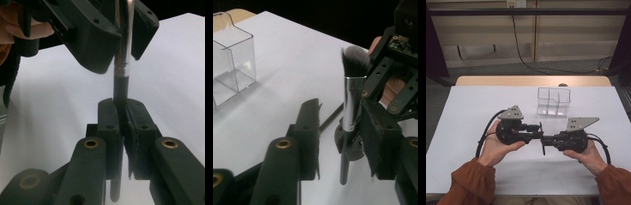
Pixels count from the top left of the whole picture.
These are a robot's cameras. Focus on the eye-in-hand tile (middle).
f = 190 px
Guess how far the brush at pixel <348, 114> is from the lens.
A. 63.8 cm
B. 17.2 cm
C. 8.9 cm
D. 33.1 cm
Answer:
C. 8.9 cm
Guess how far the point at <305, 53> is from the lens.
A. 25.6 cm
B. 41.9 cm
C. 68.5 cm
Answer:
B. 41.9 cm
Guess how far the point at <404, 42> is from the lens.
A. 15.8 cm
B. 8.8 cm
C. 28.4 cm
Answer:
A. 15.8 cm
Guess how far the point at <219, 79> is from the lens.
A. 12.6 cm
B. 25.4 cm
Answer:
B. 25.4 cm
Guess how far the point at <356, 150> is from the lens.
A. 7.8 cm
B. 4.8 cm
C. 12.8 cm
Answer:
C. 12.8 cm
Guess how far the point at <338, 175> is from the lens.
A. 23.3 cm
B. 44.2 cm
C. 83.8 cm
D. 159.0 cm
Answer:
A. 23.3 cm
